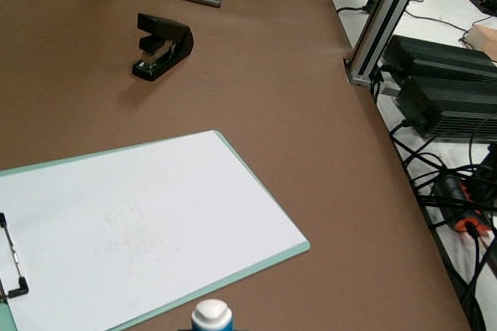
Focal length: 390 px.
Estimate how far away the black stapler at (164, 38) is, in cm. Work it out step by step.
True size ≈ 8.3 cm
Edge pixels: (161, 75), (166, 19)
Apparent size = sqrt((166 - 161)^2 + (75 - 19)^2) = 56 px
Distance from the camera = focal length * true size / apparent size = 390 * 8.3 / 56 = 57.8 cm
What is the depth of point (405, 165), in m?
0.613
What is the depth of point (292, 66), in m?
0.735
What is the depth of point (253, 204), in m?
0.466
